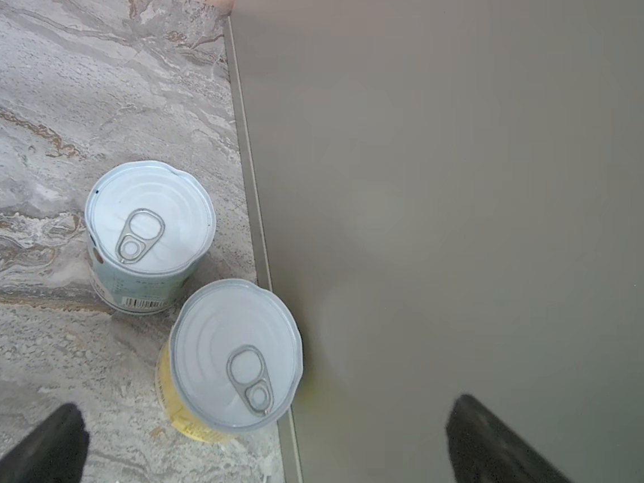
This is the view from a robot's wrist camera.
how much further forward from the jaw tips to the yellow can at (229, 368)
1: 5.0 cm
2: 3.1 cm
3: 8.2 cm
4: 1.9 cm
3
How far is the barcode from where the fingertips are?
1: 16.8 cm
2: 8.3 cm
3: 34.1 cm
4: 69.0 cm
1
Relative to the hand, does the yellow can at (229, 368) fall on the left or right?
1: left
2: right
1
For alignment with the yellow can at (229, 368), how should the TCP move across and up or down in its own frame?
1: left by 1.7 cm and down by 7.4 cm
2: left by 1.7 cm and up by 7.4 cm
1
